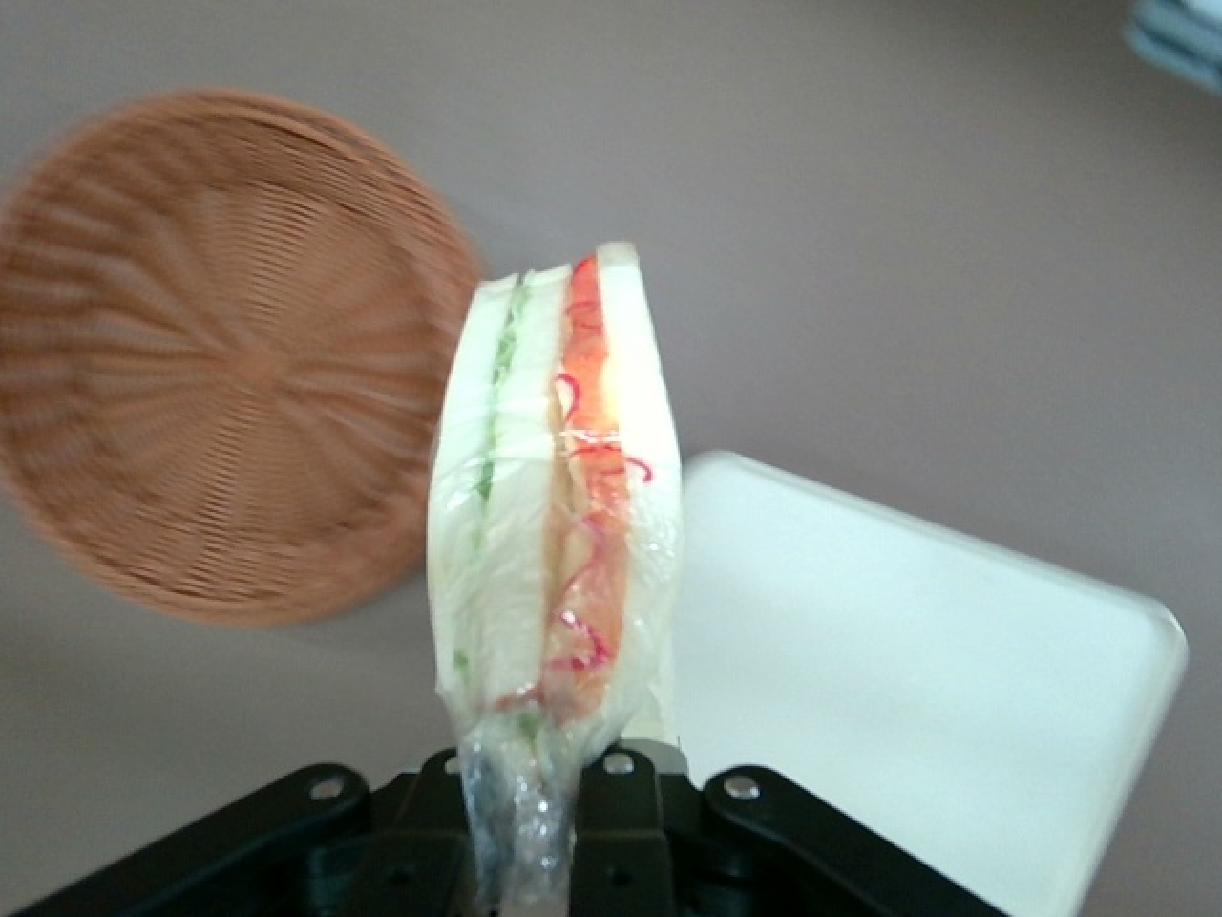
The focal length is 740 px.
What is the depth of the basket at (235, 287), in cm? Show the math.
True size ~ 28.9 cm
Edge pixels: (167, 610), (269, 99)
Size in the image = sqrt((269 - 167)**2 + (610 - 99)**2) = 521 px
Depth = focal length * true size / size in the image = 740 * 28.9 / 521 = 41.0 cm
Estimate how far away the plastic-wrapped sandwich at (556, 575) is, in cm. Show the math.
True size ~ 4.5 cm
Edge pixels: (428, 575), (676, 575)
Size in the image = 676 - 428 = 248 px
Depth = focal length * true size / size in the image = 740 * 4.5 / 248 = 13.4 cm
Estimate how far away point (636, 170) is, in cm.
46.2
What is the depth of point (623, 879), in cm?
8.4
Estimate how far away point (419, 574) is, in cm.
47.9
